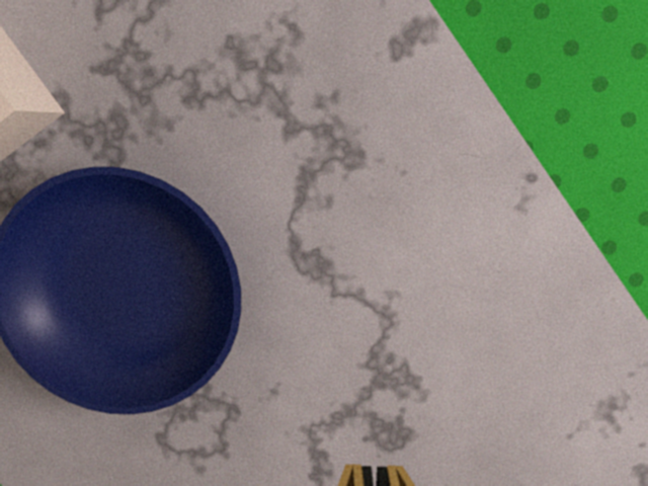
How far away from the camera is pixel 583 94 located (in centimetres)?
22.3

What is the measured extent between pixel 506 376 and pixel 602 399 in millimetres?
43

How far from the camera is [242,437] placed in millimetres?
257

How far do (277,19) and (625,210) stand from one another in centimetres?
15.6

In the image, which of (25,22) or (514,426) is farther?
(514,426)

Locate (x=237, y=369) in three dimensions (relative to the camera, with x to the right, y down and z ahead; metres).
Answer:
(-0.038, 0.055, 0.251)

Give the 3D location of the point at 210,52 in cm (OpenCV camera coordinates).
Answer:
(-4.4, -7.4, 22.5)

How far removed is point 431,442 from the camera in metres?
0.25

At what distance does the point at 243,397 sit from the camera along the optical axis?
0.831ft

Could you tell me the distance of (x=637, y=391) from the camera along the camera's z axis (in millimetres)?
246

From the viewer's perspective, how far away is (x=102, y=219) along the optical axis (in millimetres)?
235

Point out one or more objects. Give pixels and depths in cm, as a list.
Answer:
- bowl (116, 291): 24.2 cm

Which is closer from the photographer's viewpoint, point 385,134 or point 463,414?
point 385,134

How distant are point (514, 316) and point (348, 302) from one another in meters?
0.07

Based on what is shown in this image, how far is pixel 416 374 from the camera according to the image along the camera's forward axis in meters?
0.25

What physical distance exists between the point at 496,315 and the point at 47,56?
210 mm

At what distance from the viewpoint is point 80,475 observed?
264mm

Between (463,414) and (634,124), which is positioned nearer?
(634,124)
